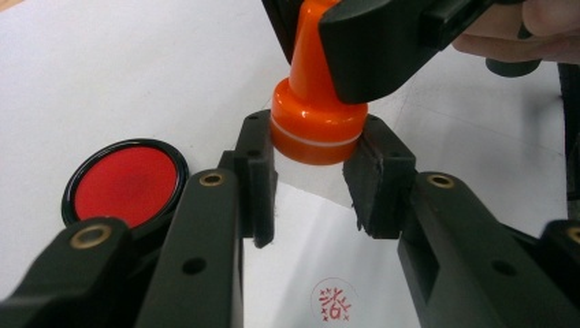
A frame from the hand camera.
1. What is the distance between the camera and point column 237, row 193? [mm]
73 mm
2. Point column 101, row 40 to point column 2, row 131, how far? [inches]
4.5 in
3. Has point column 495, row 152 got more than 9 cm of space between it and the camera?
Yes
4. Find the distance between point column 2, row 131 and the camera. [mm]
206 mm
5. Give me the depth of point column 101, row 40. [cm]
26.9 cm
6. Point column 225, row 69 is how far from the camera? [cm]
24.7 cm
